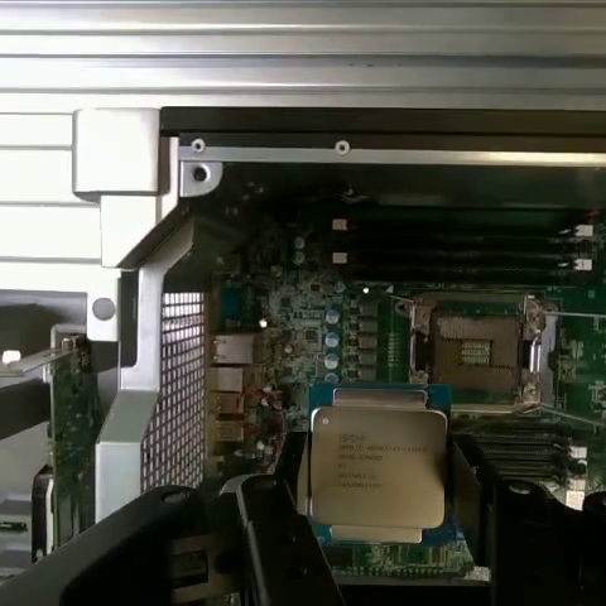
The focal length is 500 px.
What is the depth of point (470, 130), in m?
0.166
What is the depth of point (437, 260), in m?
0.316
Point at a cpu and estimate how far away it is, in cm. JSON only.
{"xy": [379, 471], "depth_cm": 13.8}
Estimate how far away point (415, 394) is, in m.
0.144
